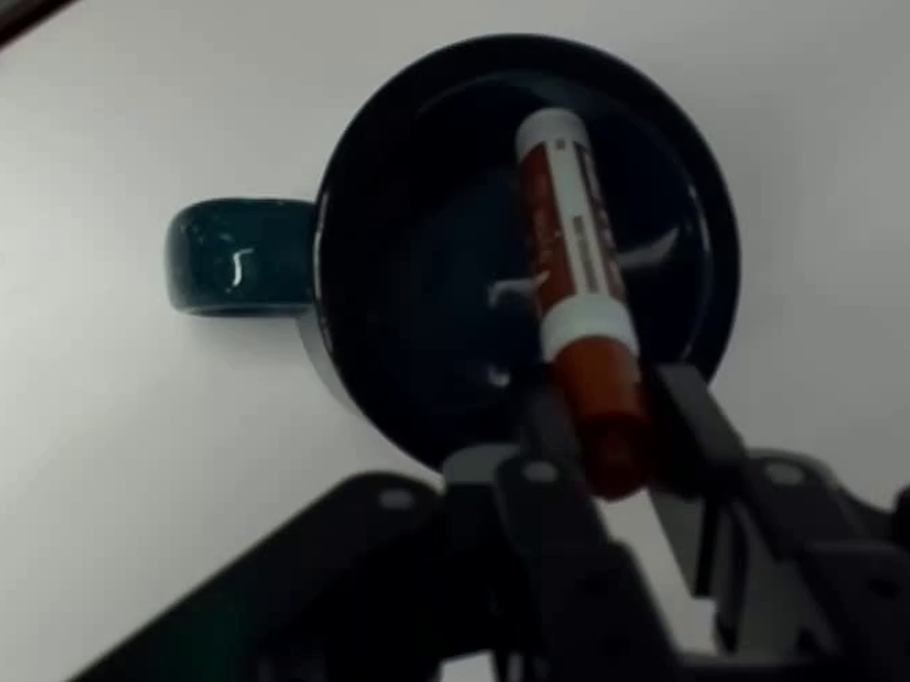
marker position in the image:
(x=578, y=275)
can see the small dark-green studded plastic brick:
No
